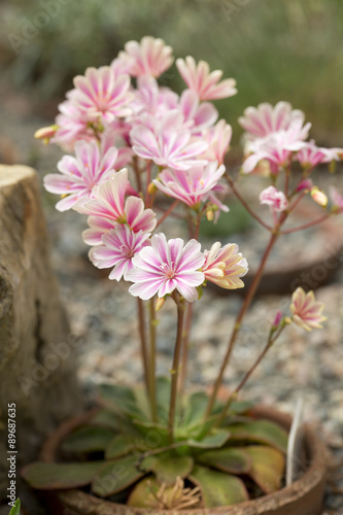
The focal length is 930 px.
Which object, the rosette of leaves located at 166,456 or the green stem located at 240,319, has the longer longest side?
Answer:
rosette of leaves
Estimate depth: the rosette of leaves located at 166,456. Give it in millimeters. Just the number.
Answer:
412
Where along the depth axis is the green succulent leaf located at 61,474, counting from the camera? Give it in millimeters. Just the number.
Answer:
405
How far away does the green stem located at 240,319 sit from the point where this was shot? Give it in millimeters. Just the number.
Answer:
414
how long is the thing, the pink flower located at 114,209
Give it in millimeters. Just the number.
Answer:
28
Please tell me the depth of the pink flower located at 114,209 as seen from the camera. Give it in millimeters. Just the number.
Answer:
347
